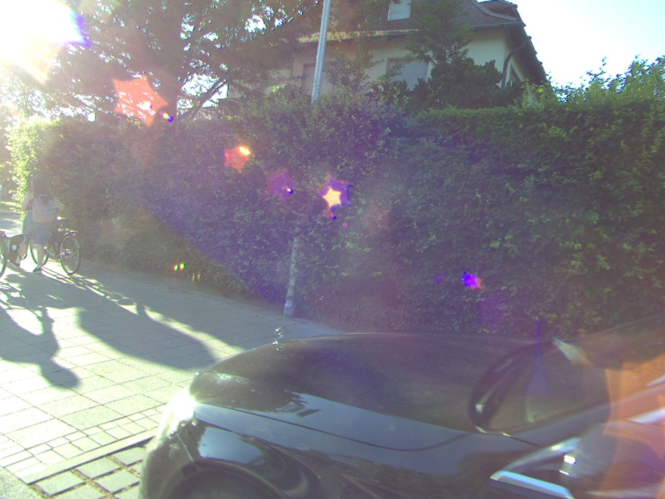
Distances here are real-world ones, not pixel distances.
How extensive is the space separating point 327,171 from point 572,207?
3.29 m

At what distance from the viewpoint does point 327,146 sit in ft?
22.0

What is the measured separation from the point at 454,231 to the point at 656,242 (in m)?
2.11

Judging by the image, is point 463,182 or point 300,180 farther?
point 300,180

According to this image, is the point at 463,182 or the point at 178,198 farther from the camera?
the point at 178,198

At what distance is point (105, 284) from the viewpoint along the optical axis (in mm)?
8478

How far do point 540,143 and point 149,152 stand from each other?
6861mm

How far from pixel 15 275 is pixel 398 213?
668 cm

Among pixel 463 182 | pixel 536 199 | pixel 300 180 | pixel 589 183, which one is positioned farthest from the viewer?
pixel 300 180

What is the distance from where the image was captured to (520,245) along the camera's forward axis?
5.08 meters

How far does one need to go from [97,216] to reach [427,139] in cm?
736

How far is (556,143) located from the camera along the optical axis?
485 centimetres

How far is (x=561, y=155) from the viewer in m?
4.73

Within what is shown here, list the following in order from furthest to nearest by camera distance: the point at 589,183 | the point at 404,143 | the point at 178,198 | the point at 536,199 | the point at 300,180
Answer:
the point at 178,198 → the point at 300,180 → the point at 404,143 → the point at 536,199 → the point at 589,183

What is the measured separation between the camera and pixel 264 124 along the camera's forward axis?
7.36 meters

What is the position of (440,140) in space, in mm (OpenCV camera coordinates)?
(1362, -1319, 5944)

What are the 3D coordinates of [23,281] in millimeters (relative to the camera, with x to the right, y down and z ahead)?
(-4907, 487, 8221)

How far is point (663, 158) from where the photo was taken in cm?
422

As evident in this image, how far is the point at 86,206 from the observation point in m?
10.4

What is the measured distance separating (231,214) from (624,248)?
5.71 meters

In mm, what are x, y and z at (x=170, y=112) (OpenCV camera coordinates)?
(-4667, -3830, 14483)

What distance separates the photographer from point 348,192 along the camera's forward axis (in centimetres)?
653
